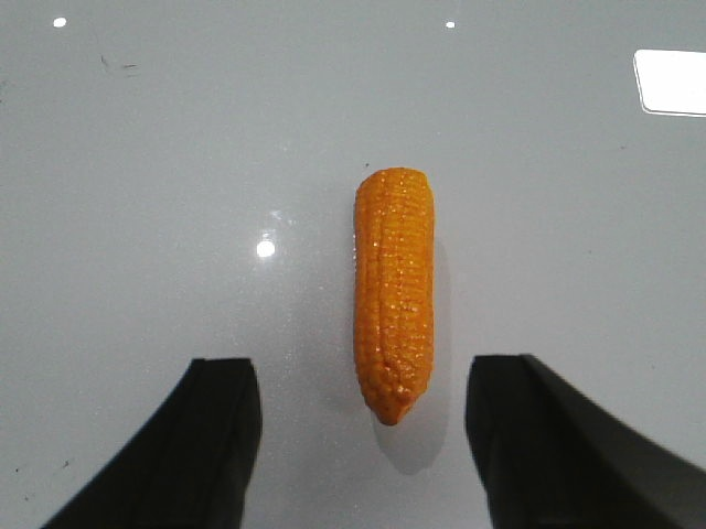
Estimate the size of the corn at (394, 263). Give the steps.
Actual span: about 13.2 cm
Edge pixels: (393, 424), (395, 168)
Span in the image = sqrt((395 - 393)^2 + (424 - 168)^2) = 256 px
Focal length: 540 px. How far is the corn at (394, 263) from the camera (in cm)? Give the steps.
Depth = focal length * actual span / span in the image = 540 * 13.2 / 256 = 27.8 cm
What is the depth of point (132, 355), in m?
0.288
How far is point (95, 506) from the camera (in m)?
0.072
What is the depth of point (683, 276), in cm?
30.3
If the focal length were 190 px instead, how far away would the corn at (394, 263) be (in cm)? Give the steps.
Depth = focal length * actual span / span in the image = 190 * 13.2 / 256 = 9.8 cm
